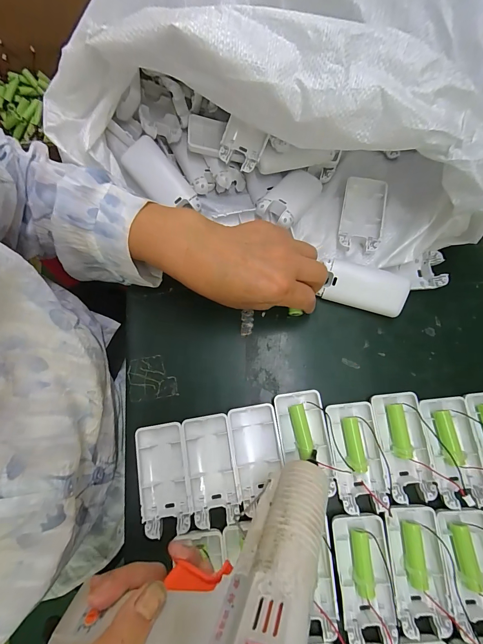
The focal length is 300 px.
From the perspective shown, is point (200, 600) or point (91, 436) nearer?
point (200, 600)

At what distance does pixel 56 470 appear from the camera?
19.8cm

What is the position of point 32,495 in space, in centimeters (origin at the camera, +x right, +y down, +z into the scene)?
(-12.4, 10.3, 18.1)

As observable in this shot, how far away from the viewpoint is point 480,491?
27.5cm

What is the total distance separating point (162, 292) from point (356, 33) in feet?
0.905

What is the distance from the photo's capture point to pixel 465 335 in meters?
0.323

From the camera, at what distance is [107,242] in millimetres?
263

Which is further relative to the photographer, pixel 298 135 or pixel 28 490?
pixel 298 135

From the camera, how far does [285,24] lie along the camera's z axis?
0.230 metres

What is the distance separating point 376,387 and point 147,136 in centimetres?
35.9

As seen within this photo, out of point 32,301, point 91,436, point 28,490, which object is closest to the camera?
point 28,490

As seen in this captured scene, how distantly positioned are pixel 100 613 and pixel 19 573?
5.8 centimetres

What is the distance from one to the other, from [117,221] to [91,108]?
0.126 meters

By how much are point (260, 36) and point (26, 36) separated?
1.942ft

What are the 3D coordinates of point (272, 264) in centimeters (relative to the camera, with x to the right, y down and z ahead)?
(2.5, -4.7, 25.1)

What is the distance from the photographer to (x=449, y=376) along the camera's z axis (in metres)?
0.310

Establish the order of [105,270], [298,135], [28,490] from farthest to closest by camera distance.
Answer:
[105,270] > [298,135] > [28,490]

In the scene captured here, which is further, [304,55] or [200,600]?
[304,55]

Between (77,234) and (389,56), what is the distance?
0.935 feet

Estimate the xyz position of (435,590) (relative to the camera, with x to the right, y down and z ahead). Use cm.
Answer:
(16.3, 22.6, 25.5)

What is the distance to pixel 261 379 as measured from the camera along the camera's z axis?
31.8cm

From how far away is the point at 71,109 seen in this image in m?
0.283

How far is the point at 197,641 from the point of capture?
0.168 meters
